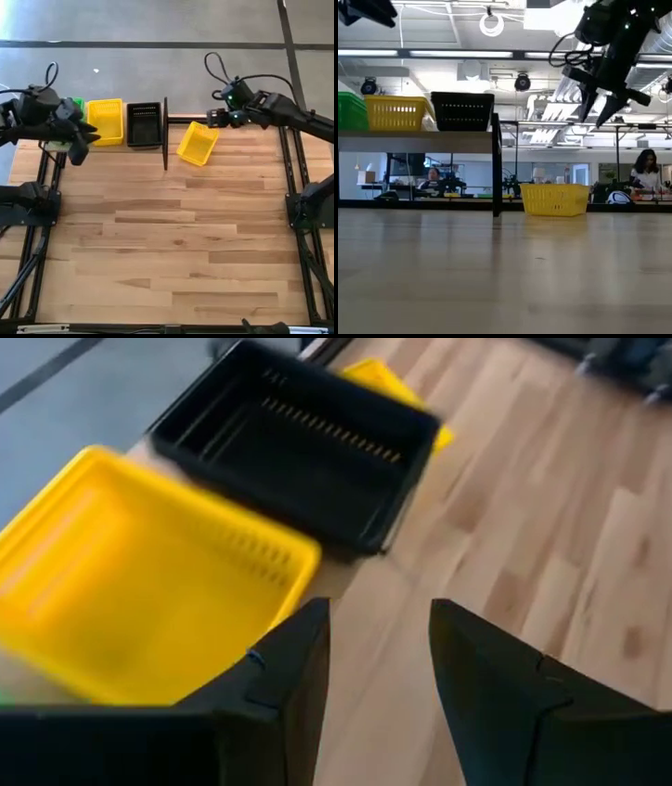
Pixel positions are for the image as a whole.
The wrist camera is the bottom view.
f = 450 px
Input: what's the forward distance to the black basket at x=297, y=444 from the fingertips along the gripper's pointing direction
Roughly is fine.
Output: 0.25 m.
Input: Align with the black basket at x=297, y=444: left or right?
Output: Left, I think.
